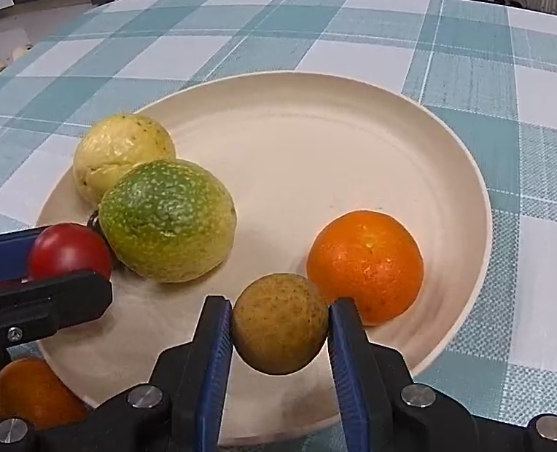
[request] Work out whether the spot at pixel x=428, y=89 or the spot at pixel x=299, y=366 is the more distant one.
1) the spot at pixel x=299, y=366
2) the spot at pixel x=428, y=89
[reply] 2
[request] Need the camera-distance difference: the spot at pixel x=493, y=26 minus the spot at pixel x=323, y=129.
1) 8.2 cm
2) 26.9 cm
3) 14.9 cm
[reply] 1
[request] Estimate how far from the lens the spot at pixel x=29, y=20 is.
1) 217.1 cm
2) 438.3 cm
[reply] 1
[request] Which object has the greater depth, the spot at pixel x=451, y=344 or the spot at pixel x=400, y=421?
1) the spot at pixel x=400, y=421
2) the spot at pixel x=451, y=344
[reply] 2
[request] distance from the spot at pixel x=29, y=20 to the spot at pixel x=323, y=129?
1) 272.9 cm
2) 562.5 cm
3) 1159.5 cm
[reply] 1
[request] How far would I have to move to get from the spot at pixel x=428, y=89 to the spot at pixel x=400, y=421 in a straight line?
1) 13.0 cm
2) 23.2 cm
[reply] 2
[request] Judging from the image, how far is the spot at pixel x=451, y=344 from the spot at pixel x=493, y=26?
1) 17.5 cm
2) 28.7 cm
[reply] 2
